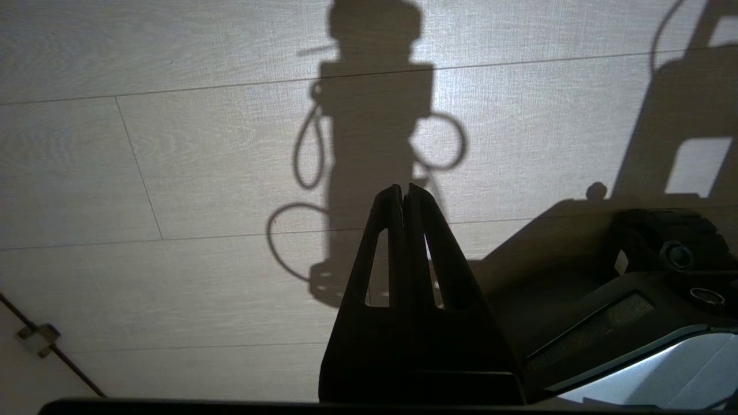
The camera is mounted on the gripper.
Operator: What's the distance from my viewpoint to the spot at pixel (676, 246)? (Unit: inches)
Robot: 13.2 inches
Operator: I want to know how far the spot at pixel (618, 303) is from the camera. (Unit: inches)
Robot: 12.5 inches
Operator: The spot at pixel (235, 55) vs the spot at pixel (636, 383), which is nearer the lens?
Robot: The spot at pixel (636, 383)
Operator: Could you estimate how far the spot at pixel (309, 381) is from the camera? (Unit: inches)
Robot: 25.0 inches
Operator: Which of these is closer to the viewer: the spot at pixel (621, 263) or the spot at pixel (233, 319)?
Robot: The spot at pixel (621, 263)
Operator: Find the real distance, not the image one, between the spot at pixel (309, 381) and the spot at pixel (621, 263). (Unit: inches)
Robot: 19.6 inches
